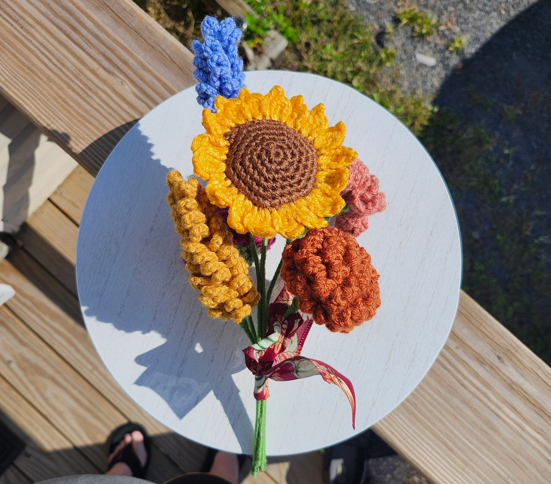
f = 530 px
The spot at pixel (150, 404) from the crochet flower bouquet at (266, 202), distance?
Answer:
310 mm
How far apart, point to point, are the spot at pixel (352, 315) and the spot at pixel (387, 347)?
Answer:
184 mm
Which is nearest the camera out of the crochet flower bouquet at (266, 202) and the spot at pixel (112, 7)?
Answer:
The crochet flower bouquet at (266, 202)
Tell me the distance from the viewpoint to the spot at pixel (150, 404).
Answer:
621 mm
